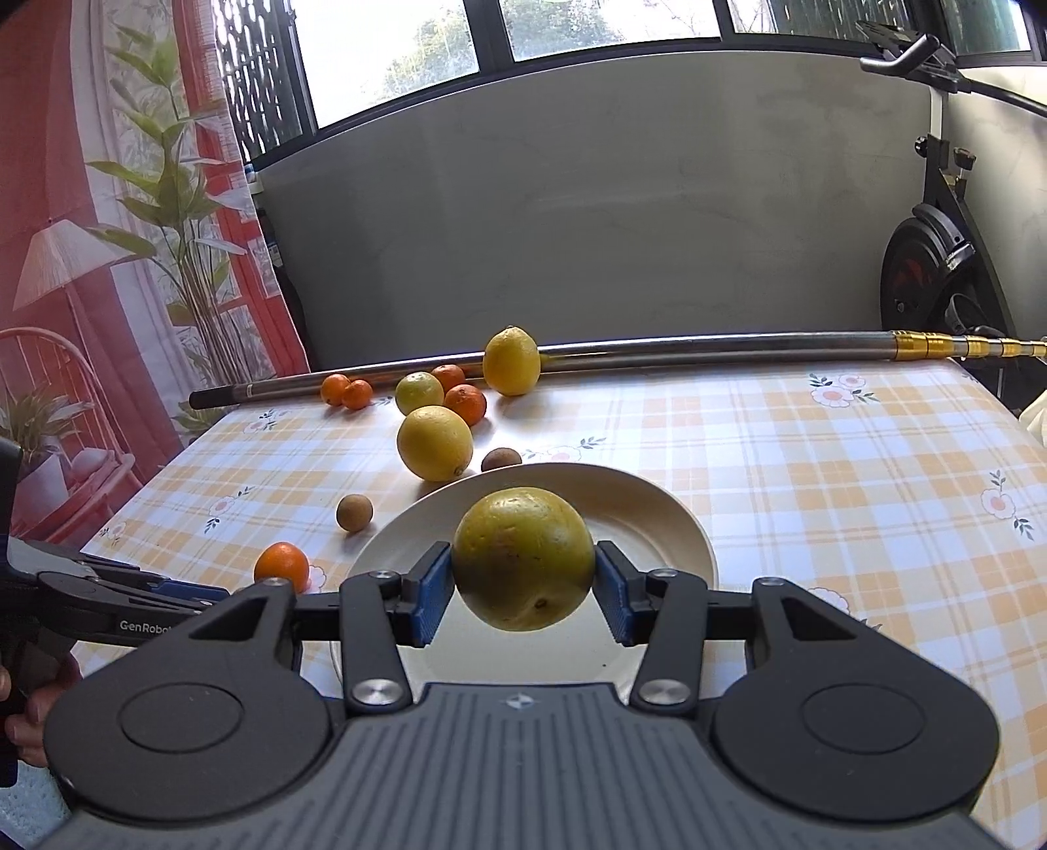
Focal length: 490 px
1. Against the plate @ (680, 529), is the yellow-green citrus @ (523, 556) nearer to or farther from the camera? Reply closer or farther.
closer
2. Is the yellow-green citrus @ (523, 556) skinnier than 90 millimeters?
yes
